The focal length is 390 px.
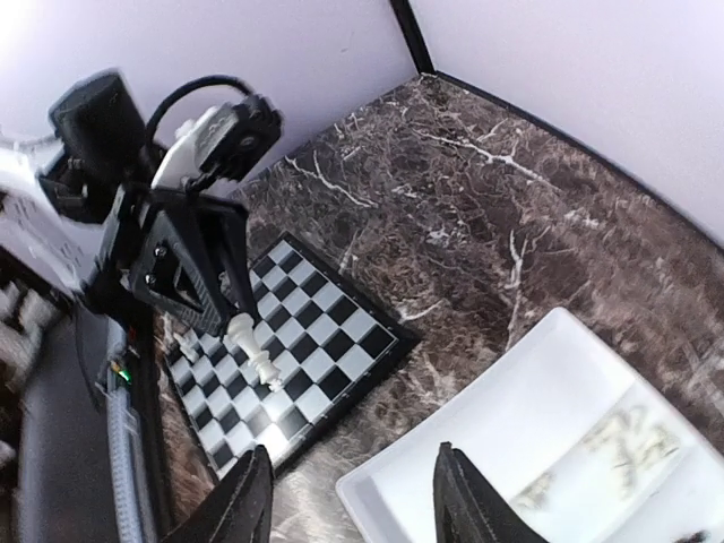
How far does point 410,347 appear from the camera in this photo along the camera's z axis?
40.5 centimetres

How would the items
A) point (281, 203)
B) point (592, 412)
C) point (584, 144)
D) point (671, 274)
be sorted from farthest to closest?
point (281, 203)
point (584, 144)
point (671, 274)
point (592, 412)

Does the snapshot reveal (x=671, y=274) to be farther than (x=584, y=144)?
No

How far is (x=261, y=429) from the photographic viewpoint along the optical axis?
15.81 inches

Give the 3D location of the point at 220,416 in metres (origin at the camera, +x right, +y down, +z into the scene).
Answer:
(-0.161, 0.177, 0.434)

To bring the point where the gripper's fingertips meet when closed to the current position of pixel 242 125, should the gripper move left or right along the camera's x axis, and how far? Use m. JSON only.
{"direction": "left", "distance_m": 0.061}

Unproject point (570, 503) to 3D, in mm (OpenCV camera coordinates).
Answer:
(184, 195, 250)

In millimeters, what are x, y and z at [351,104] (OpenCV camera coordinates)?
(-1, -366, 795)

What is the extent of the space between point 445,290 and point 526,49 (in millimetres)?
377

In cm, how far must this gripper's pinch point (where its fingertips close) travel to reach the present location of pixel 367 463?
25.6

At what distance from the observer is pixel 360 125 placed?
0.71 meters

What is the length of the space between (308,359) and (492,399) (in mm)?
207

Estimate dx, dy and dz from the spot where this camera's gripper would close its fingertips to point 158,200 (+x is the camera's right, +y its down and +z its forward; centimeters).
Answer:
(-11.6, -9.5, 11.7)

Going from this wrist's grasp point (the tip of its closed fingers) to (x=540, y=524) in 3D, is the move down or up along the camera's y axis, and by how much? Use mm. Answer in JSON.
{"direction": "down", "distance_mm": 160}

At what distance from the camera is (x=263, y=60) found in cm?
66.2

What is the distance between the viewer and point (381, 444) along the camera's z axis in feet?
1.18

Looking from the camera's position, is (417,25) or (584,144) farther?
(417,25)

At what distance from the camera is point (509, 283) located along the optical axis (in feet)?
1.31

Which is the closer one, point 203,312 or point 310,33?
point 203,312

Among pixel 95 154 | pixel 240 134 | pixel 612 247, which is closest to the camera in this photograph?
pixel 240 134

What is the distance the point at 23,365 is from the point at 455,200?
1029mm

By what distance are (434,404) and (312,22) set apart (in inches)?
27.59

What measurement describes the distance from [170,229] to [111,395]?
0.53 meters

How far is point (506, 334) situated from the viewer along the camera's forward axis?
37.0 cm

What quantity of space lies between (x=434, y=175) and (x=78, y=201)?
0.45 metres

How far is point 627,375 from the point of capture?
0.26m

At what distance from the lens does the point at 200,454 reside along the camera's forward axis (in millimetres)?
415
